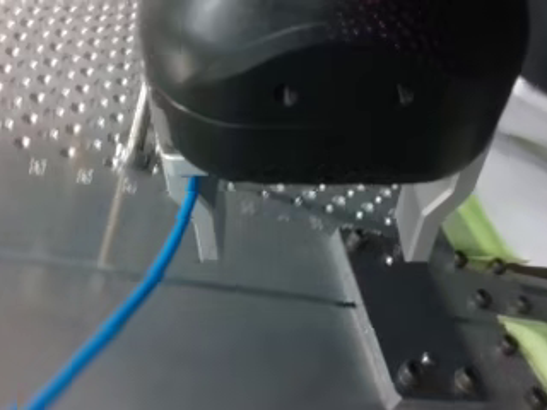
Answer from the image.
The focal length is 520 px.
The 3D distance between the spot at (511, 156) and the spot at (82, 260) comes to 41.4 cm.
The range from the camera to the spot at (332, 373) is 20.8 cm.
Given the spot at (113, 390) and the spot at (82, 260), the farther one from the lens is the spot at (82, 260).
Relative to the camera, the spot at (440, 304) sits at a depth of 26.4 cm.
Measured from the camera, the spot at (511, 156) is 48.6 cm away.
distance from the spot at (332, 373) to the spot at (282, 267) is roughly 5.7 cm
Looking through the camera, the spot at (282, 267) is about 24.5 cm away.
The segment joining the spot at (440, 304) and the spot at (103, 200) has a length of 17.3 cm.
